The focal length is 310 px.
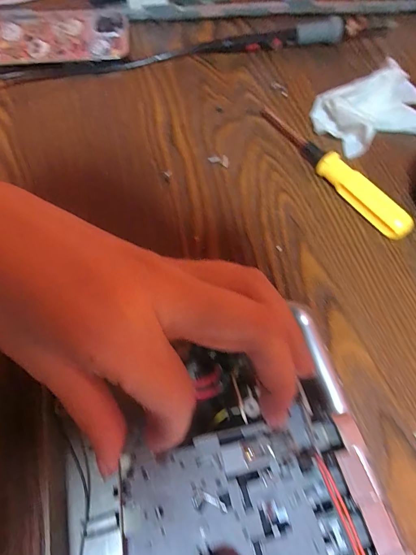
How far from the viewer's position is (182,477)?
0.409ft

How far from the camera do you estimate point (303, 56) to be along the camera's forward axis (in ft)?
1.013

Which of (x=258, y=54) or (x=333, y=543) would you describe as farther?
(x=258, y=54)

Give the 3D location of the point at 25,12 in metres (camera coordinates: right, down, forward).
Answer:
(-0.197, -0.285, 0.334)

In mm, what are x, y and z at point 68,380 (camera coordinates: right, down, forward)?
(-50, 37, 111)

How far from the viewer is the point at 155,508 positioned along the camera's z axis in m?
0.119

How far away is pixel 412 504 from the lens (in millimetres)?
170

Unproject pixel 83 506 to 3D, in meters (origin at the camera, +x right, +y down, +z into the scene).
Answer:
(-0.055, 0.102, 0.138)

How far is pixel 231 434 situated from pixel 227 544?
37mm

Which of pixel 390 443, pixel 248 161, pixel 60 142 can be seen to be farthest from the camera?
pixel 60 142

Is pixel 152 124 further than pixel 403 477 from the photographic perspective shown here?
Yes

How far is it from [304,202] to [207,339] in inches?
7.22

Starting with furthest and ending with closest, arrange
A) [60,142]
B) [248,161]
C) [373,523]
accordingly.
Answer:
1. [60,142]
2. [248,161]
3. [373,523]

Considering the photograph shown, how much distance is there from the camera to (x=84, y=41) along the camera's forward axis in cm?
31.2

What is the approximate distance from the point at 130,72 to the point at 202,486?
0.342m

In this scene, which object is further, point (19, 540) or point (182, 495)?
point (19, 540)

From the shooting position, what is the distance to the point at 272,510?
0.123m

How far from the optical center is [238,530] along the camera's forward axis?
11.7 centimetres

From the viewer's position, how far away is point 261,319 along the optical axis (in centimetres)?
10.3

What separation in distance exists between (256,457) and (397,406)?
112 mm

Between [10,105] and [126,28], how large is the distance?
14.0 centimetres

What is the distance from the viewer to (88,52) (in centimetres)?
30.7

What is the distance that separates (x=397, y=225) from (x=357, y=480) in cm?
17.4
